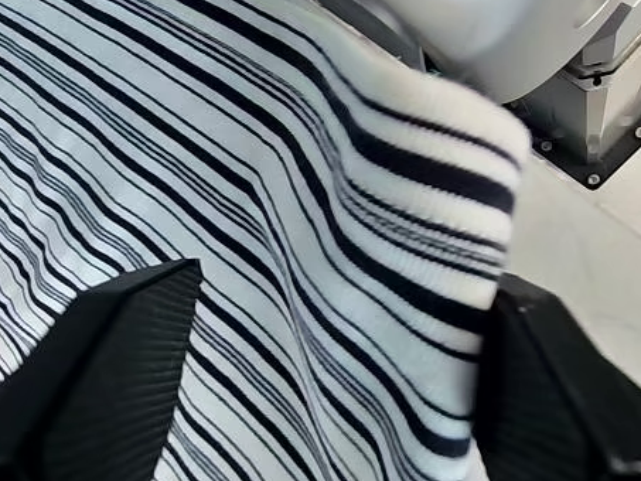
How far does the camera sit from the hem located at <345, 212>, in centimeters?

approximately 9.0 cm

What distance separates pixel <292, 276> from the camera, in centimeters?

approximately 11.8 cm

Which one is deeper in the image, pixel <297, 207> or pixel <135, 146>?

pixel <135, 146>

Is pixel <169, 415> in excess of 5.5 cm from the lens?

yes

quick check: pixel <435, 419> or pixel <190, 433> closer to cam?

pixel <435, 419>

